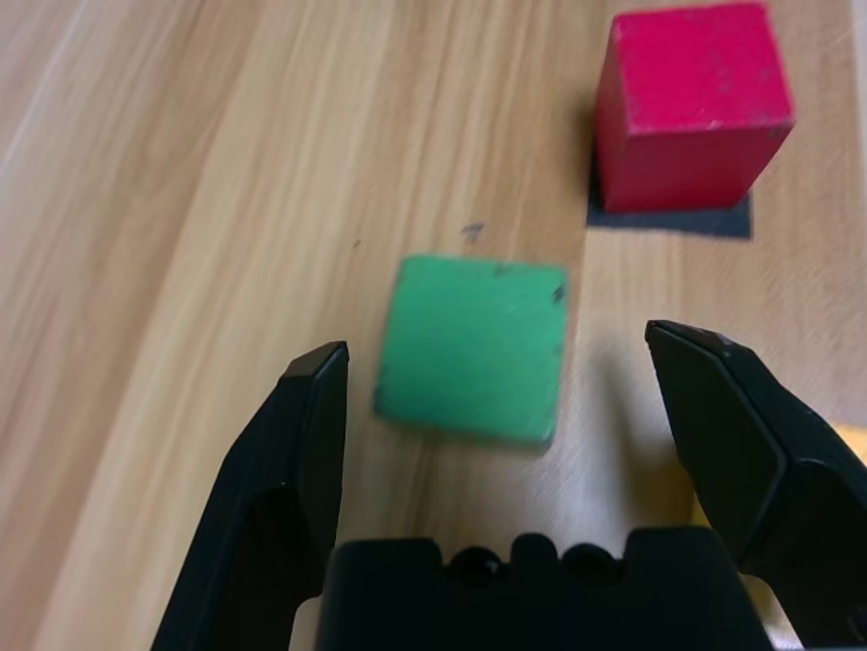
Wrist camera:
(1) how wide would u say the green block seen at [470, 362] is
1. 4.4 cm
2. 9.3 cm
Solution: 1. 4.4 cm
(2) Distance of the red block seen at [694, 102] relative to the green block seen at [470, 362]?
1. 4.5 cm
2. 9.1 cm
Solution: 2. 9.1 cm
